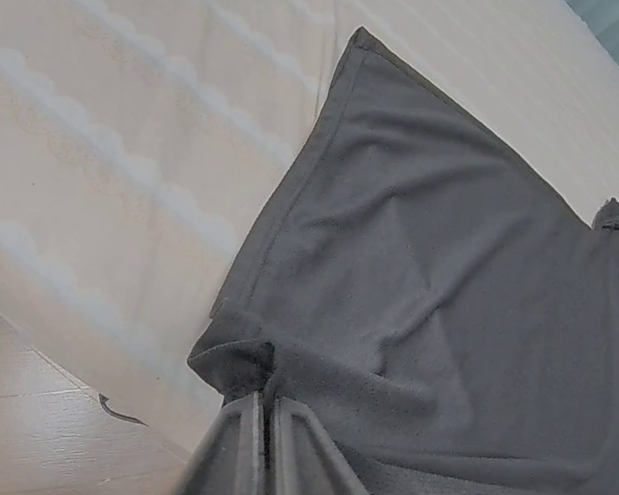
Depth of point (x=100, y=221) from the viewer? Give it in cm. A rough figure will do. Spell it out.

Nineteen centimetres.

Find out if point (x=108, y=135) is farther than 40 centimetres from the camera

Nope.

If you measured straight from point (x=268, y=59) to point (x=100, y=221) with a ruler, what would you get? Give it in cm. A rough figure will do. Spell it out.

Eighteen centimetres.

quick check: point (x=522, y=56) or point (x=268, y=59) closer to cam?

Point (x=268, y=59).

